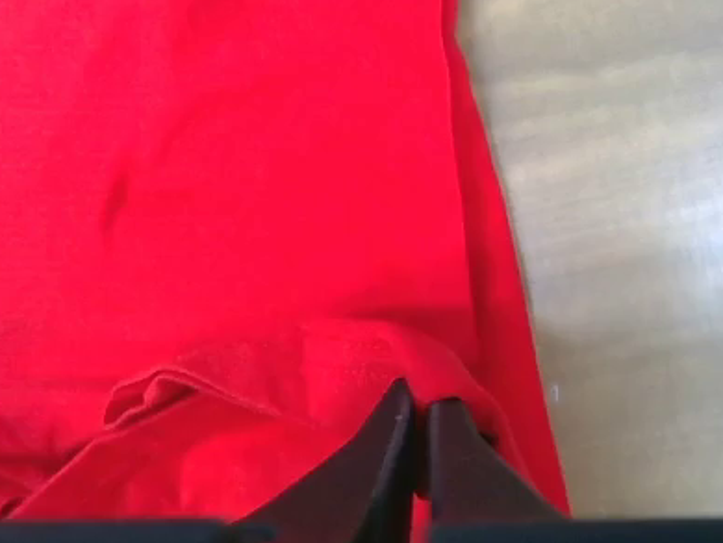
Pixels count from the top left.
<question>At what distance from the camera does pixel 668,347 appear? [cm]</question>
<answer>It's 17.9 centimetres away.</answer>
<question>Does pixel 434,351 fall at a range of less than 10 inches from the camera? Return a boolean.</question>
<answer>True</answer>
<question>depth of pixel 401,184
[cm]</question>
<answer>Pixel 401,184 sits about 19.6 centimetres away.</answer>
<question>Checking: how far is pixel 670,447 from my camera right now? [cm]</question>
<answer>That's 17.8 centimetres.</answer>
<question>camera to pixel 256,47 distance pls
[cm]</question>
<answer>Close to 20.9 centimetres.</answer>
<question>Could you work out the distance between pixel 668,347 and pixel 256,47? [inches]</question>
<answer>~5.4 inches</answer>
